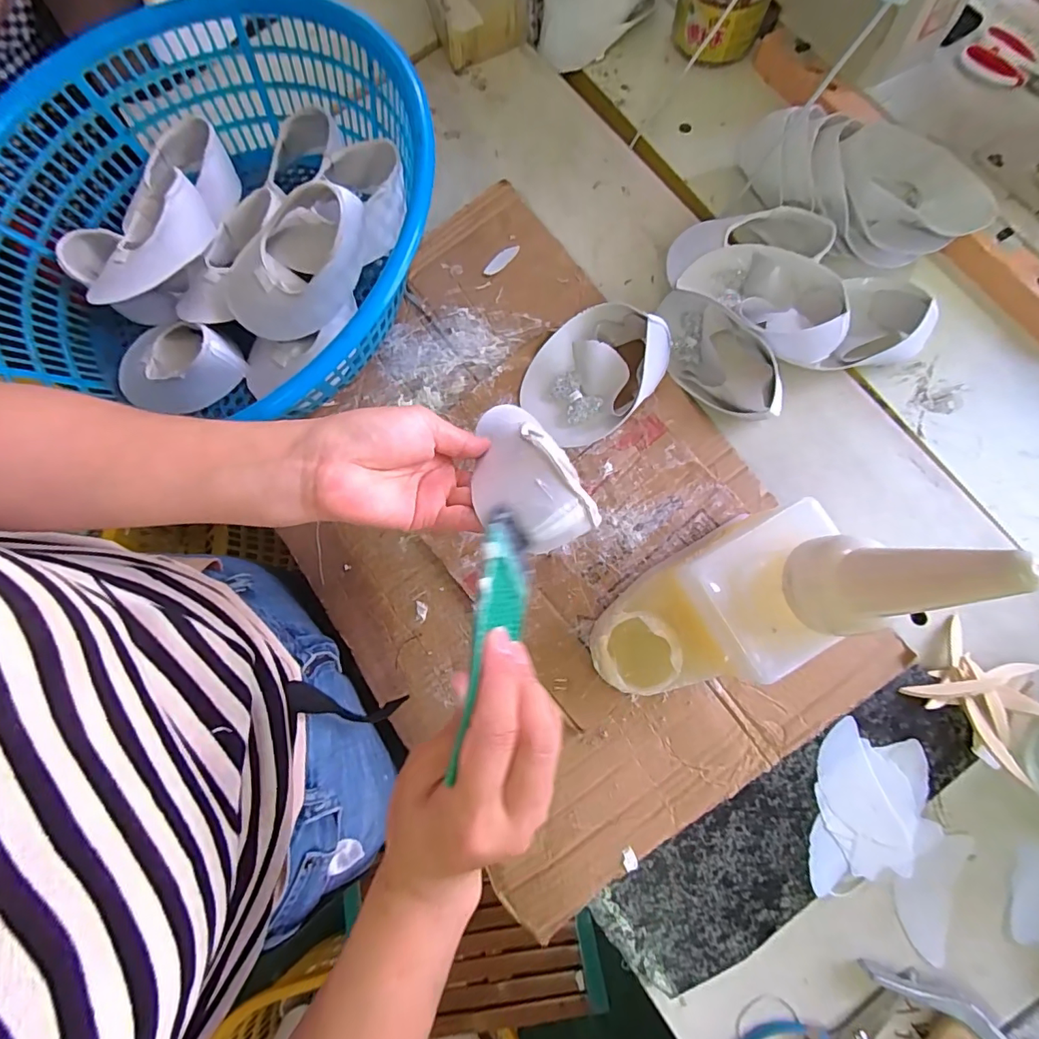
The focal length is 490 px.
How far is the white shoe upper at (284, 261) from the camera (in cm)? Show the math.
Opposite edges: (358, 196), (248, 330)
Actual size ≈ 17.6 cm
Size in pixels = √((358 - 248)² + (330 - 196)²) = 173 px
Distance = focal length × actual size / size in pixels = 490 × 17.6 / 173 = 49.8 cm
